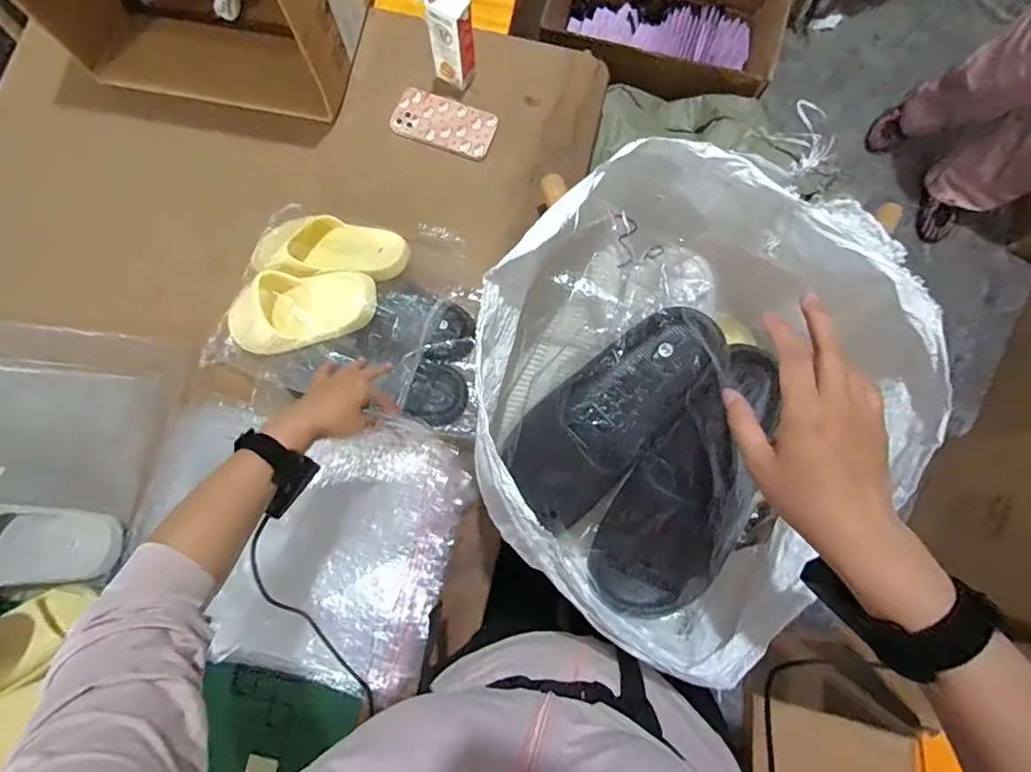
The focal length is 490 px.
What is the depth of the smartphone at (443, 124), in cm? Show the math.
Opposite edges: (395, 107), (493, 139)
Physical span across the line of sight ≈ 16.4 cm
Span in the image = sqrt((493 - 395)^2 + (139 - 107)^2) = 103 px
Depth = focal length * physical span / span in the image = 490 * 16.4 / 103 = 78.0 cm
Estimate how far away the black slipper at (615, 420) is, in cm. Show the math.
Opposite edges: (523, 499), (707, 315)
Physical span across the line of sight ≈ 24.6 cm
Span in the image = sqrt((707 - 523)^2 + (499 - 315)^2) = 260 px
Depth = focal length * physical span / span in the image = 490 * 24.6 / 260 = 46.4 cm
